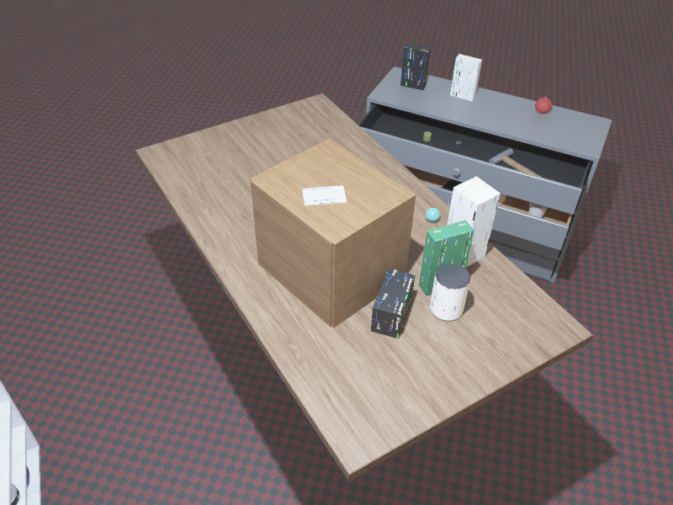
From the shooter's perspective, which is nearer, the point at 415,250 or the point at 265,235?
the point at 265,235

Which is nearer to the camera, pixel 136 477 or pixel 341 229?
pixel 341 229

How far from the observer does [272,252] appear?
144.6 cm

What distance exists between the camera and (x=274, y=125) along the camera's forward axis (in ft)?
6.429

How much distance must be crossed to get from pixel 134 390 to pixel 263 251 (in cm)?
113.1

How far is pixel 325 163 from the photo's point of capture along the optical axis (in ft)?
4.629

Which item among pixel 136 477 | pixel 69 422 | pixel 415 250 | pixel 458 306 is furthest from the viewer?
pixel 69 422

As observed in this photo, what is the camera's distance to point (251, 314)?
1428 mm

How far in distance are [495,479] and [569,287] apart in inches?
38.13

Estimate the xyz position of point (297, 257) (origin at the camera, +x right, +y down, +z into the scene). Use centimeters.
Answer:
(-8.2, 1.2, 136.8)

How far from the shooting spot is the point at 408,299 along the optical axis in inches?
54.94

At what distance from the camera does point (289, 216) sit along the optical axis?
4.285 feet

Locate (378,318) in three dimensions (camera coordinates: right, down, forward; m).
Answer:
(0.087, 0.139, 1.361)

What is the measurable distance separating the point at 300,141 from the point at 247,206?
0.321 meters

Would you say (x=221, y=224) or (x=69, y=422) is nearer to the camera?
(x=221, y=224)

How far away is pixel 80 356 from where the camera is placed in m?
2.433

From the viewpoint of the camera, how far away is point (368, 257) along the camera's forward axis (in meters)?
1.344

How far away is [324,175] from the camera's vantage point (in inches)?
54.37

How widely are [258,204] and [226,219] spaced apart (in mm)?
288

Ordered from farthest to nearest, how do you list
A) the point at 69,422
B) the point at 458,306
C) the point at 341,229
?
1. the point at 69,422
2. the point at 458,306
3. the point at 341,229

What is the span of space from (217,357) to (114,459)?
0.503 metres

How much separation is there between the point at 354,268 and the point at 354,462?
379 millimetres

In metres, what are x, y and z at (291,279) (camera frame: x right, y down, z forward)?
(-0.100, 0.059, 1.439)
